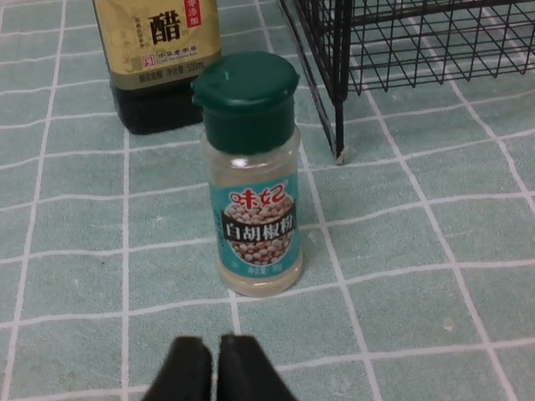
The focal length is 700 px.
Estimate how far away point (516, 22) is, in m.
0.44
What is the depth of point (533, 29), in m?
0.43
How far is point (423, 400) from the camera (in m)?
0.26
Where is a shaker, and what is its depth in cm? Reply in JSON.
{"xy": [252, 175], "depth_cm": 25.8}
